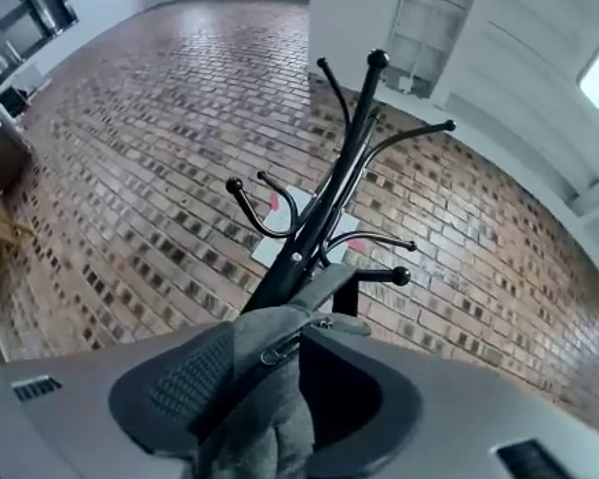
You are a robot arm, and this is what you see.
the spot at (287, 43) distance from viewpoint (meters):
1.26
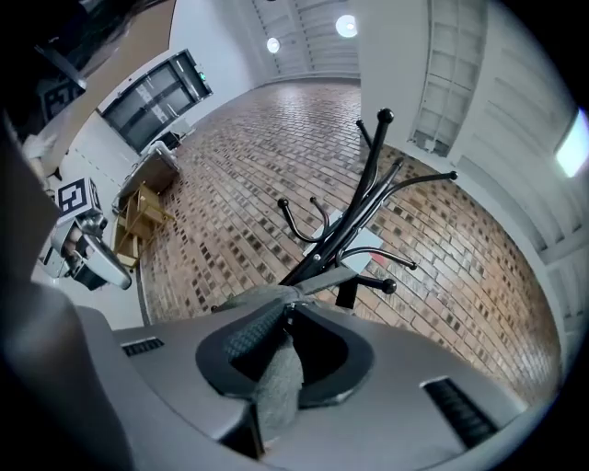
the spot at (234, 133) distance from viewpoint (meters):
1.59
